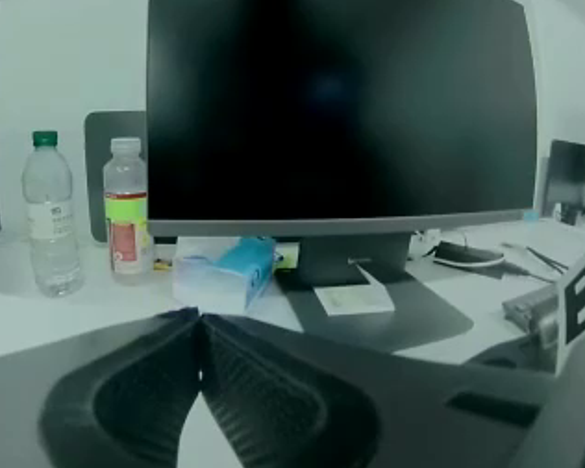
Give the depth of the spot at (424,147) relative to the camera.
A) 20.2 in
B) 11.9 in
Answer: B
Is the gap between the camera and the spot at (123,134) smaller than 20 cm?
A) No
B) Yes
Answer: A
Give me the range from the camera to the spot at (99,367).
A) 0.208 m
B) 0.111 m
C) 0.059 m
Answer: C
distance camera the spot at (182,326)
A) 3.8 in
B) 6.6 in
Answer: A
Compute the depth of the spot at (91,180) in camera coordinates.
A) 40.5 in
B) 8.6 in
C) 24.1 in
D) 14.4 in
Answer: D
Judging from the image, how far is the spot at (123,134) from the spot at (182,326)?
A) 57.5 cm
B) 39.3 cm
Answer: B
